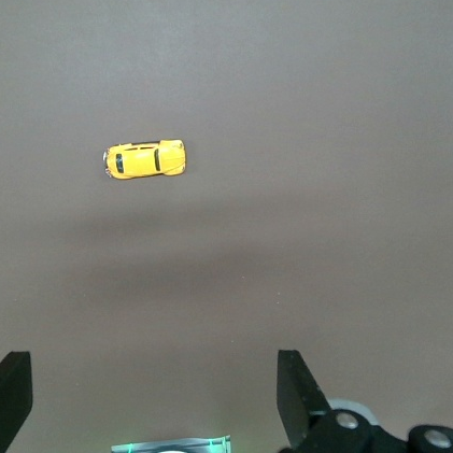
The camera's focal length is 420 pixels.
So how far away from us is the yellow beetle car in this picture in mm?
552 millimetres.
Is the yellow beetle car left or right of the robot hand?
Left.
